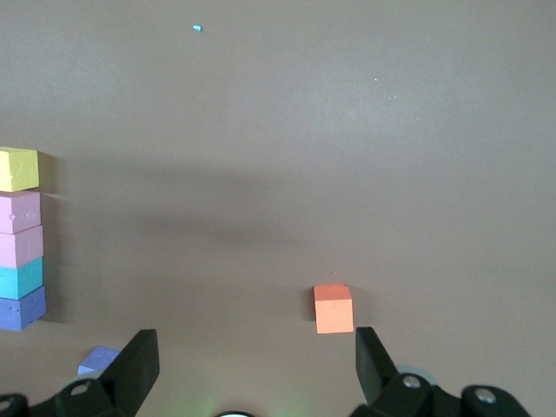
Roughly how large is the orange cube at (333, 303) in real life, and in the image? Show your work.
Physical span ≈ 8.0 cm
Opposite edges: (332, 284), (335, 332)
Span in the image = sqrt((335 - 332)^2 + (332 - 284)^2) = 48 px
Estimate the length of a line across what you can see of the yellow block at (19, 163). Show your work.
Physical span ≈ 6.7 cm
Opposite edges: (19, 148), (19, 190)
Span in the image = 190 - 148 = 42 px
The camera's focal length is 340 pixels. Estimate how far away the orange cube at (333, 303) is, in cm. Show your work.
Distance from the camera = focal length * physical span / span in the image = 340 * 8.0 / 48 = 56.7 cm
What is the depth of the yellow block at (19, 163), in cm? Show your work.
Distance from the camera = focal length * physical span / span in the image = 340 * 6.7 / 42 = 54.2 cm
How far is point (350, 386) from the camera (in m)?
0.646
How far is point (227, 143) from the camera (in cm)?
55.5
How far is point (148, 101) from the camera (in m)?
0.545
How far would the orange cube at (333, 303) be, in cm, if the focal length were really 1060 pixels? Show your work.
Distance from the camera = focal length * physical span / span in the image = 1060 * 8.0 / 48 = 176.7 cm
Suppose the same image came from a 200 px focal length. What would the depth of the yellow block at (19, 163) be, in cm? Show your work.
Distance from the camera = focal length * physical span / span in the image = 200 * 6.7 / 42 = 31.9 cm
